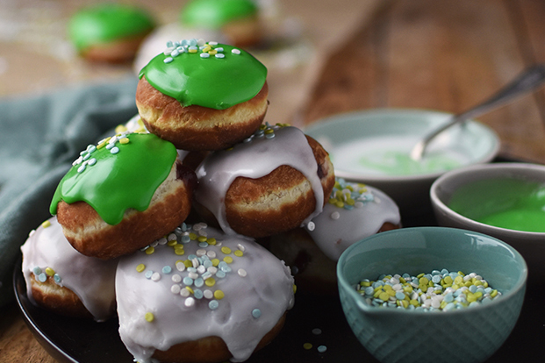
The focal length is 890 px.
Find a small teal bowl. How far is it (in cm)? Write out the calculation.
Pixel: (433, 329)
Edges: (341, 297), (522, 301)
Size in pixels = sqrt((522 - 341)^2 + (301 - 297)^2) = 181 px
Actual size ≈ 7.3 cm
Distance from the camera = focal length * actual size / size in pixels = 890 * 7.3 / 181 = 35.9 cm
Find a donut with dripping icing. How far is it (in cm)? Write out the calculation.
Pixel: (200, 297)
Edges: (118, 308), (293, 287)
Size in pixels = sqrt((293 - 118)^2 + (308 - 287)^2) = 176 px
Actual size ≈ 7.5 cm
Distance from the camera = focal length * actual size / size in pixels = 890 * 7.5 / 176 = 37.9 cm
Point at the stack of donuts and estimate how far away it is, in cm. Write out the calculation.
Pixel: (185, 213)
Edges: (122, 339), (261, 66)
Size in pixels = sqrt((261 - 122)^2 + (339 - 66)^2) = 306 px
Actual size ≈ 13.4 cm
Distance from the camera = focal length * actual size / size in pixels = 890 * 13.4 / 306 = 39.0 cm
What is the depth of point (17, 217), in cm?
48.1
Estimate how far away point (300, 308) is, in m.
0.417
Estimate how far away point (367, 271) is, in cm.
39.5
